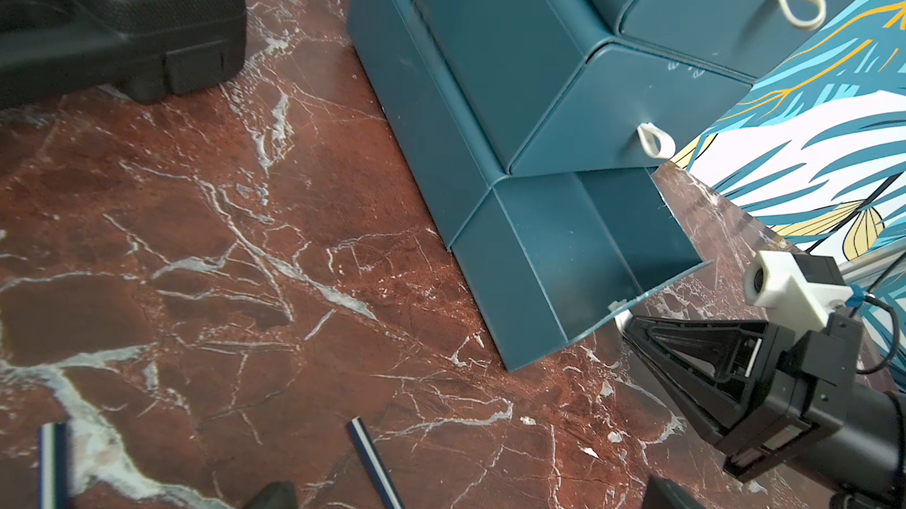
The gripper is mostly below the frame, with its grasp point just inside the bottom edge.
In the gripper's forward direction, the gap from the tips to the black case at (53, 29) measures 120 mm.
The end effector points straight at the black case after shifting 173 mm to the left and 109 mm up.
